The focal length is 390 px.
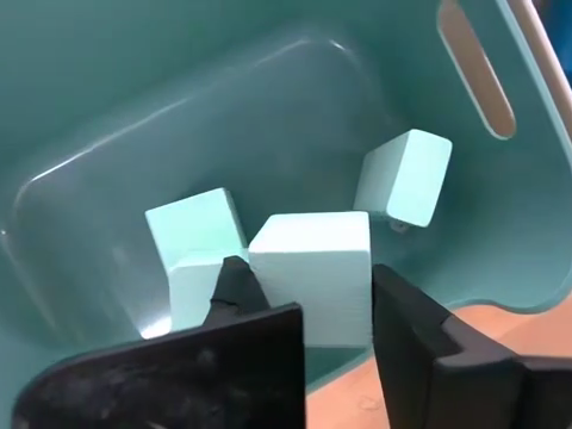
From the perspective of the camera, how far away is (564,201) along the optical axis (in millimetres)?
105

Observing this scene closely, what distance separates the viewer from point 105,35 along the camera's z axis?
13.2cm

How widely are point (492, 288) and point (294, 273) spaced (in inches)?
2.82

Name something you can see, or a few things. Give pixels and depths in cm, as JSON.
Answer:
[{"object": "light teal block", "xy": [311, 286], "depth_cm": 9.8}]

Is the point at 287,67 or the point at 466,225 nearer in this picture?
the point at 466,225

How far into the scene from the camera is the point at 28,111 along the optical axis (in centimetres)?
14.8

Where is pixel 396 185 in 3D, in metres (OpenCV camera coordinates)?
(0.035, -0.009, 0.118)

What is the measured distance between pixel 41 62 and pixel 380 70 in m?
0.127

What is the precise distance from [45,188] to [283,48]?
0.393ft

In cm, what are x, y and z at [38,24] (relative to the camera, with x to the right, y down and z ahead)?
(-7.0, -5.5, 11.8)

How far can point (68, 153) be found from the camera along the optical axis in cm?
17.4

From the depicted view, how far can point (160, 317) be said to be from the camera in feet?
0.587

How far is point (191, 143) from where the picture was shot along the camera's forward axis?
0.176 metres

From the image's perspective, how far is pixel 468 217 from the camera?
0.153 m

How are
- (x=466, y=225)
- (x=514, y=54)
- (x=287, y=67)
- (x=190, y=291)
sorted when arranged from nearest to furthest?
1. (x=514, y=54)
2. (x=190, y=291)
3. (x=466, y=225)
4. (x=287, y=67)

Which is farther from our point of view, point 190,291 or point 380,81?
point 380,81

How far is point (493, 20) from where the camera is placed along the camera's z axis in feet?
0.338

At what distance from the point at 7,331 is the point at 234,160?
110 millimetres
